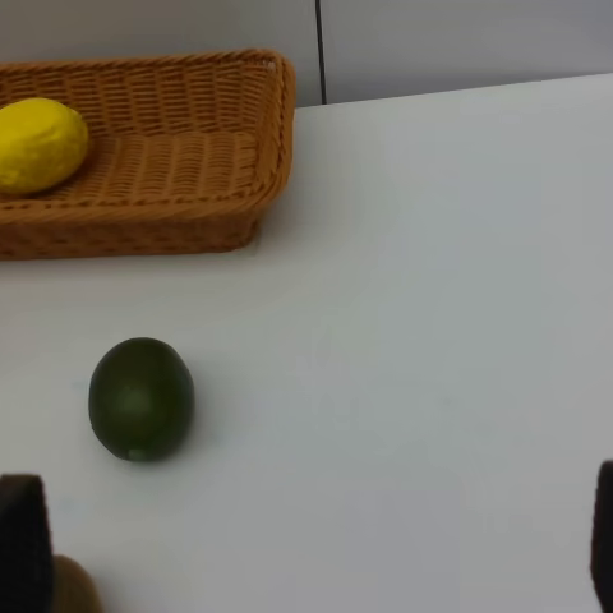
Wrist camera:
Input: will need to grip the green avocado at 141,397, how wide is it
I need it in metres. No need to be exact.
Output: 0.06 metres
